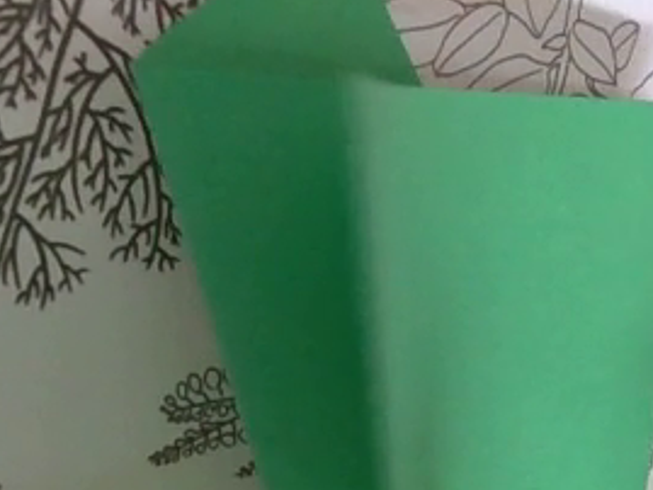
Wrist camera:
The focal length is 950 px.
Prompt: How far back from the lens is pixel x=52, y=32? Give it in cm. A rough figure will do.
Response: Depth: 9 cm.

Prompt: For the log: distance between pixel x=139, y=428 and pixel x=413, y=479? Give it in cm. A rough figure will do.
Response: Looks like 3 cm.

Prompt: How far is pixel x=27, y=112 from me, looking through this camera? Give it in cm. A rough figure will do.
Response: The depth is 9 cm.

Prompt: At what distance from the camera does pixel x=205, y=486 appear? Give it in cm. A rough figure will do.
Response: Around 10 cm.

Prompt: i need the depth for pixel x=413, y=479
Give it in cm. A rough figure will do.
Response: That's 10 cm.

